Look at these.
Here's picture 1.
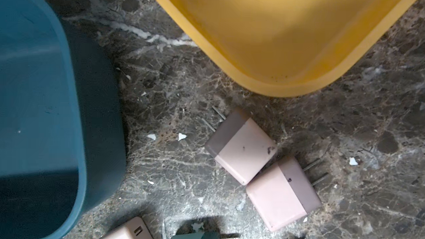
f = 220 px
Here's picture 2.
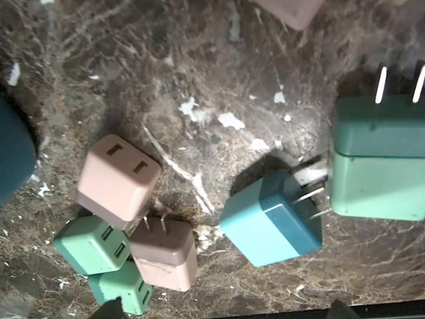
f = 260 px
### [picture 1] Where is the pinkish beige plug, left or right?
right

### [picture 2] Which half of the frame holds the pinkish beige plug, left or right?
left

